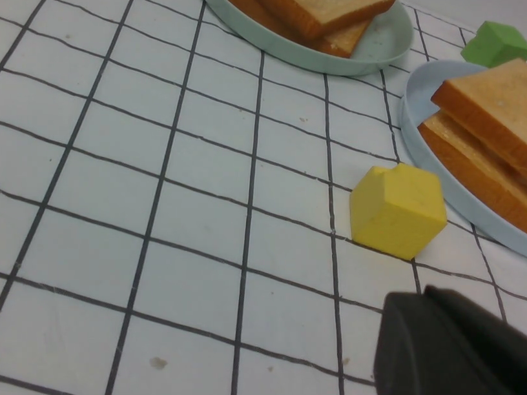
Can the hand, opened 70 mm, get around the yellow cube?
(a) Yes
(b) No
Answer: a
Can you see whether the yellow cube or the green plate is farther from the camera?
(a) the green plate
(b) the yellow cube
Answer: a
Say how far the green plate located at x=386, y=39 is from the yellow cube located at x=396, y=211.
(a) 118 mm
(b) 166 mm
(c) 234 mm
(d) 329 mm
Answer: c
